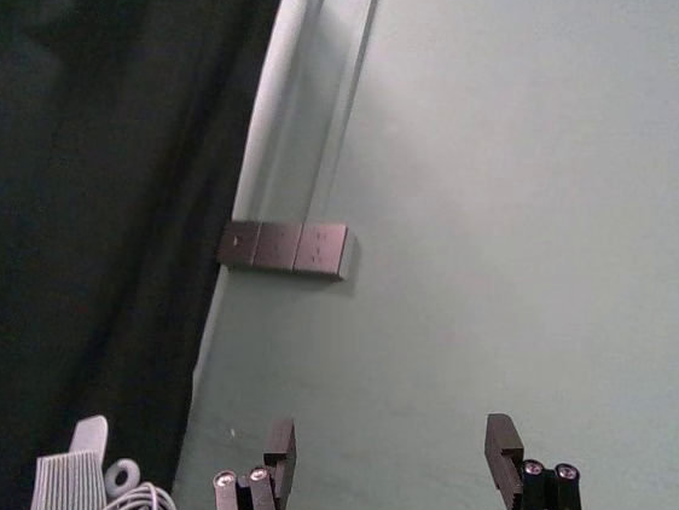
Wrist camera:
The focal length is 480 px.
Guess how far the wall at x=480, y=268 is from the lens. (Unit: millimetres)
The wall at x=480, y=268 sits about 734 mm away.
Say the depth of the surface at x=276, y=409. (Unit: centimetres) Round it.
Close to 80 cm.
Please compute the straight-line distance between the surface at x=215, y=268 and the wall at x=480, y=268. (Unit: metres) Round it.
Straight line: 0.49 m.
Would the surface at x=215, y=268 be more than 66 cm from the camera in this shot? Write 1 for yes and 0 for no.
1
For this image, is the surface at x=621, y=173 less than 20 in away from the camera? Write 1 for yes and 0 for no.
0
